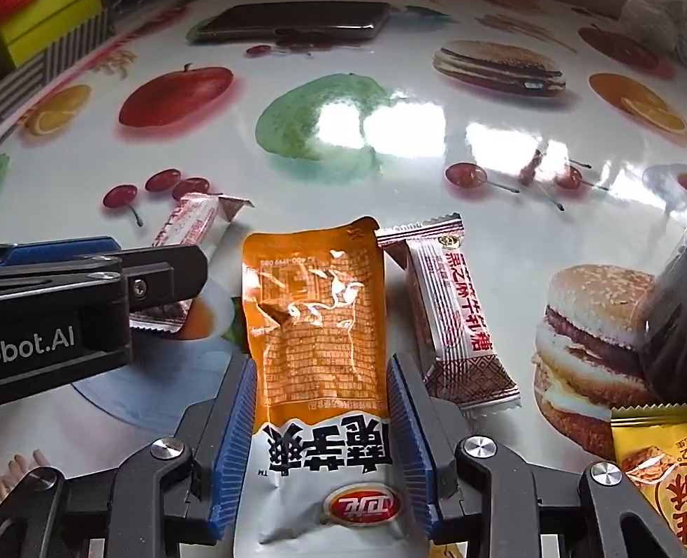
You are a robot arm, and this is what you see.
- Give the depth of the surface at x=44, y=291 relative to the camera. Report lengths in m. Roughly is fine.
- Approximately 0.06m
- For my depth test, please say which of the surface at x=632, y=451 and the surface at x=467, y=83 is the farther object.
- The surface at x=467, y=83
- What depth does the camera see the orange pouch at pixel x=316, y=339 at, in m? Roughly is fine.
- Approximately 0.14m
- Please compare the surface at x=18, y=209 and the surface at x=567, y=31 and say which is nearer to the camera.
- The surface at x=18, y=209
